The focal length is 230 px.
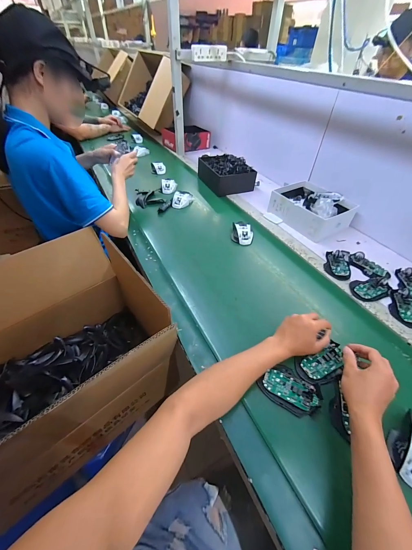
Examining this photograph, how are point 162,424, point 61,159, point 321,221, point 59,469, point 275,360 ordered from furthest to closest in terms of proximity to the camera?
point 321,221, point 61,159, point 59,469, point 275,360, point 162,424

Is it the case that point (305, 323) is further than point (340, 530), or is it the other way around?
point (305, 323)

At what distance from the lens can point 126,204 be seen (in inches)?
29.41

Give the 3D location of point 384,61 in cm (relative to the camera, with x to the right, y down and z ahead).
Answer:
(106.7, -127.4, 137.0)

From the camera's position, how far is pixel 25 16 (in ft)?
1.68

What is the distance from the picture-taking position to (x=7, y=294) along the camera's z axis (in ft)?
1.96

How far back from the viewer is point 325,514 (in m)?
0.32

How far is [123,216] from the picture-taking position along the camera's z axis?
2.360 feet

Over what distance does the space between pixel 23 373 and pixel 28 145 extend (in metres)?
0.62

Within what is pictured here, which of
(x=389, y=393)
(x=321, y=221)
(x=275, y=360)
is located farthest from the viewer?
(x=321, y=221)

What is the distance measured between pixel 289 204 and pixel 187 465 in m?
1.07

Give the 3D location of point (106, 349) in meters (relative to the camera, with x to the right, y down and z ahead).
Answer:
(-0.328, 0.244, 0.753)

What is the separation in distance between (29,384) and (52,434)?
30.4 cm

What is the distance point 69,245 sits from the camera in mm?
674

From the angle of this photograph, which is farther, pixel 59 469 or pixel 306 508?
pixel 59 469

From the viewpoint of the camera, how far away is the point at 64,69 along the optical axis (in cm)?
62.2

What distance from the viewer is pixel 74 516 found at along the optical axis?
18.7cm

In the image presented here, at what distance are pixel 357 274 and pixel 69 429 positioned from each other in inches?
31.47

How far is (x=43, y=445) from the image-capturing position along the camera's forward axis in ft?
1.37

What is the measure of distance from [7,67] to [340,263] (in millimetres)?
1007

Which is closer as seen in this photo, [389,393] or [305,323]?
[389,393]

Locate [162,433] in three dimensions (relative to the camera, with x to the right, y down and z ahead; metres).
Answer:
(-0.057, 0.204, 0.295)

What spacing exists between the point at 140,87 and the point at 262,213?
160.2 centimetres
